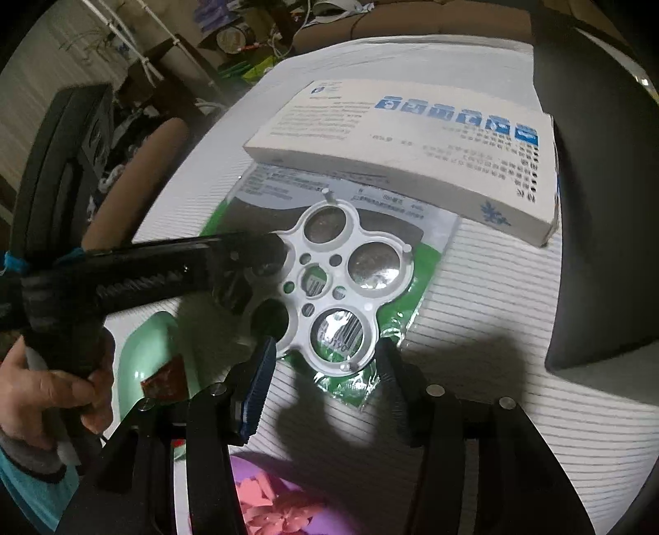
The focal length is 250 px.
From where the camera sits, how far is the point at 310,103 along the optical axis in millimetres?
211

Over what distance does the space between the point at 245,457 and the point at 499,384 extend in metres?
0.15

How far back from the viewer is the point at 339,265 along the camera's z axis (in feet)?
0.51

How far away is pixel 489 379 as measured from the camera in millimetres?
98

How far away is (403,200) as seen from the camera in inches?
6.05

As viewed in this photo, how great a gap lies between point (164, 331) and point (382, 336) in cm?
18.6

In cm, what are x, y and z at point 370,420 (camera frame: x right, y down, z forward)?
(2.4, 7.5, 11.3)

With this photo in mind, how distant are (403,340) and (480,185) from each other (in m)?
0.09

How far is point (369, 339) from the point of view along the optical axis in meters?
0.13

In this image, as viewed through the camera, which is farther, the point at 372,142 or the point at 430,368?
the point at 372,142

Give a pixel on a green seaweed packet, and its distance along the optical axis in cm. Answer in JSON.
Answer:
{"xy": [416, 284], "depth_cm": 13.2}

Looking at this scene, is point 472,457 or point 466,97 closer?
point 472,457

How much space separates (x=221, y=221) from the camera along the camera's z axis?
223 millimetres

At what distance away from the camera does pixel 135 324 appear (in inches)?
9.67

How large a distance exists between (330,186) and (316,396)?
5.68 inches

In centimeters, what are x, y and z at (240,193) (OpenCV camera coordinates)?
(-8.0, -7.8, 22.8)

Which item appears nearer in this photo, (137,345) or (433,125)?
(433,125)

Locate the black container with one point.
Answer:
(597, 206)

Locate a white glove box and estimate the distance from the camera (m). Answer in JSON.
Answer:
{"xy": [412, 157], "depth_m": 0.136}

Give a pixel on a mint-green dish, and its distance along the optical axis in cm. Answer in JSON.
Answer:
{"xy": [144, 354], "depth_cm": 19.9}

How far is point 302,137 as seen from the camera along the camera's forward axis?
0.19m
